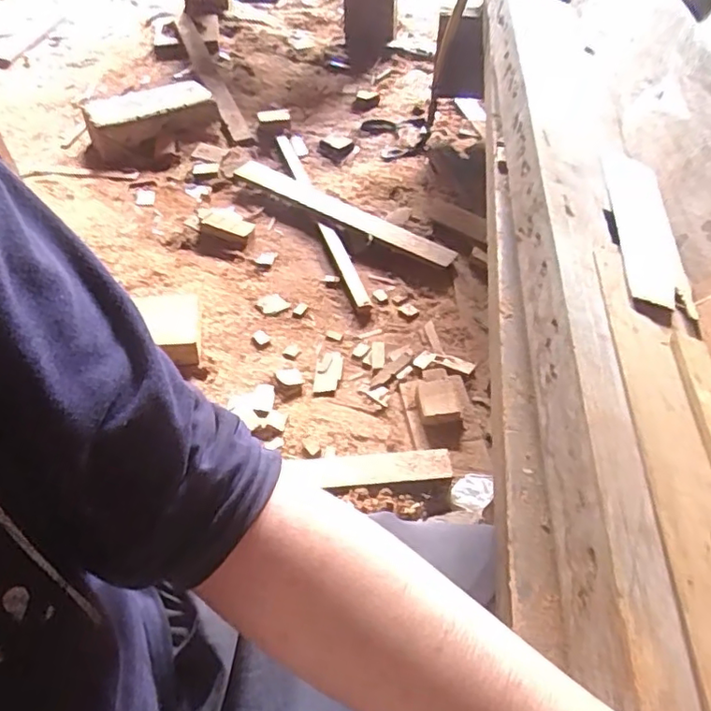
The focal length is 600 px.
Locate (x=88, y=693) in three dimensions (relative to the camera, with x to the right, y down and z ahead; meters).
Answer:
(-0.146, 0.184, 0.313)

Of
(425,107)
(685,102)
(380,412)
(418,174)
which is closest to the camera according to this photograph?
(685,102)

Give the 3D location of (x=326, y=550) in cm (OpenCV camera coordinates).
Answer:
(-1.4, 9.3, 28.0)

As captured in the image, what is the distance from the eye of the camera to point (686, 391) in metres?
0.471

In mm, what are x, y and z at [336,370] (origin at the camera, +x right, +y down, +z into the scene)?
(-30, 23, 920)

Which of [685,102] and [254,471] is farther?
[685,102]

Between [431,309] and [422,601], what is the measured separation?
763mm

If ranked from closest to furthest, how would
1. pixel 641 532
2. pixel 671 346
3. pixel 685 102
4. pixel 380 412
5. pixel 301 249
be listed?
pixel 641 532
pixel 671 346
pixel 685 102
pixel 380 412
pixel 301 249

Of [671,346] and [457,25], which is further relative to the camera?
[457,25]

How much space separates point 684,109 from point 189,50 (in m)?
1.394

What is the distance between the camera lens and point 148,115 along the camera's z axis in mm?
1369

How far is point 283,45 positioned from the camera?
169.7 cm

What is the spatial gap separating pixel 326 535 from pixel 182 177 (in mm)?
1164

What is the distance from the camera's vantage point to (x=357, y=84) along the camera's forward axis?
5.171 ft

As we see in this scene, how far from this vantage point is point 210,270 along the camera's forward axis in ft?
3.535

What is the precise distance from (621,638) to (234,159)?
4.007ft

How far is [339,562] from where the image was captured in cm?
27.6

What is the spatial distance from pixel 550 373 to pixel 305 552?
276 millimetres

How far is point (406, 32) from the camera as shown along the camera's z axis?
1.845 m

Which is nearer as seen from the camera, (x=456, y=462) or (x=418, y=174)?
(x=456, y=462)

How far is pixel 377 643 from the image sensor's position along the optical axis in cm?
26.5

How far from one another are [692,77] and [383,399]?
0.542m

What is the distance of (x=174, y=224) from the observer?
116.1 centimetres
